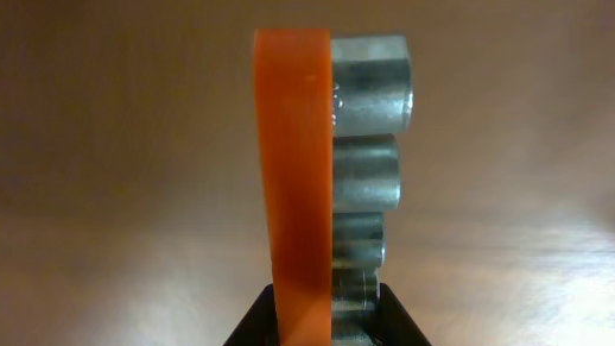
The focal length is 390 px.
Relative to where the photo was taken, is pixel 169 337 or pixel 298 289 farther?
pixel 169 337

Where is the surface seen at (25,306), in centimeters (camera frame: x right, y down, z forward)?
(-22.6, 10.7, 32.3)

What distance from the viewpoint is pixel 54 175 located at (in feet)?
0.916

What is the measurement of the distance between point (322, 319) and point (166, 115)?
0.218 m

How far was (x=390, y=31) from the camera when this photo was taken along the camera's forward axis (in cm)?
22.3

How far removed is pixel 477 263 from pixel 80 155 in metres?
0.288

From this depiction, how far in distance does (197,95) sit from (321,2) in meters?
0.096

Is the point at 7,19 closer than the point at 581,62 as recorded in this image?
No

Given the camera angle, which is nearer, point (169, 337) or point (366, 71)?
point (366, 71)

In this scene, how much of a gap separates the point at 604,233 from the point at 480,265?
8.7 centimetres

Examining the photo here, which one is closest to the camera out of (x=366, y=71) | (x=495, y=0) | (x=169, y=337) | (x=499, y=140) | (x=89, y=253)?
(x=366, y=71)

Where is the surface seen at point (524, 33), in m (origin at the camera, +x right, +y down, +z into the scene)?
(0.127, -0.082, 0.216)

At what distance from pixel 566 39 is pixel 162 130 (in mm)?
257

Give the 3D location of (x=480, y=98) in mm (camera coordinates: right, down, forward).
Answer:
(107, -46, 231)

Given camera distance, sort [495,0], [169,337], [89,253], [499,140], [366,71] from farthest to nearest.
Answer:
[169,337], [89,253], [499,140], [495,0], [366,71]

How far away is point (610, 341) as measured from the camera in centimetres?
28.3

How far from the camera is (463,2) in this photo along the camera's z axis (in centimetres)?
21.4

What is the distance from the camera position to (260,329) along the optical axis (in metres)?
0.070

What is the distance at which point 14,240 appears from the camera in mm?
302

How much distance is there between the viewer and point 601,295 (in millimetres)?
270

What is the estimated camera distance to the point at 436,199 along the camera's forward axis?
0.257 m

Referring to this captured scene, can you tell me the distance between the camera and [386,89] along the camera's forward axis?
6.3cm

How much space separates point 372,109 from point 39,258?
0.332m
